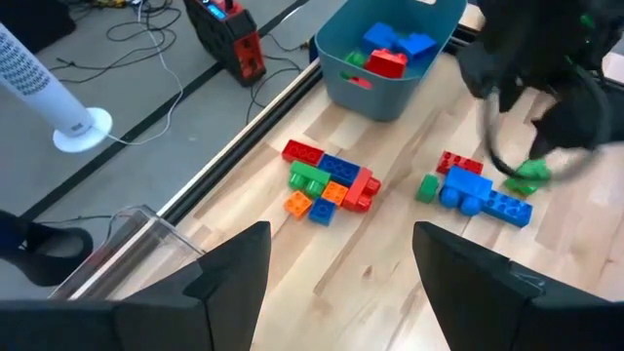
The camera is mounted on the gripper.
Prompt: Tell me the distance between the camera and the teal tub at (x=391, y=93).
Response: It's roughly 49.2cm from the lens.

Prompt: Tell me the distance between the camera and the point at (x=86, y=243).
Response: It's roughly 134.4cm from the lens.

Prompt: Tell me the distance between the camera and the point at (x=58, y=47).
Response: It's roughly 203.8cm from the lens.

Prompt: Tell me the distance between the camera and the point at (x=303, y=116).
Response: It's roughly 58.5cm from the lens.

